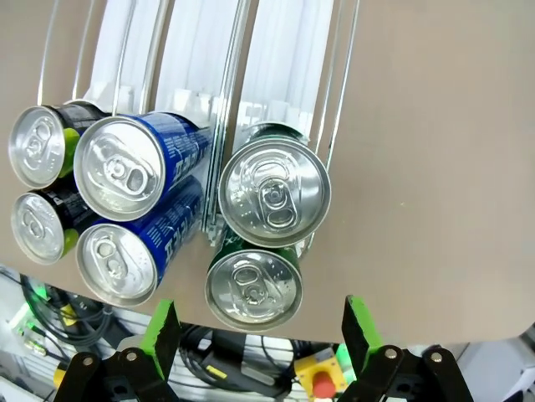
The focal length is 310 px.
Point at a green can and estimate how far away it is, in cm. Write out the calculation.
Pixel: (253, 289)
Edges: (208, 271), (301, 298)
Apparent span = √((301 - 208)² + (298 - 271)²) = 97 px
Real span ≈ 5.1 cm
Distance from the camera = focal length × real span / apparent span = 310 × 5.1 / 97 = 16.3 cm
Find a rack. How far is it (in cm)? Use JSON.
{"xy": [229, 109], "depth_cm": 25.3}
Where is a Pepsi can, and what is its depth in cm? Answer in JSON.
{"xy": [123, 259], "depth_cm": 14.8}
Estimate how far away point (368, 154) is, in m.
0.27
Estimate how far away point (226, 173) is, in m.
0.14
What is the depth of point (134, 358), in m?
0.09
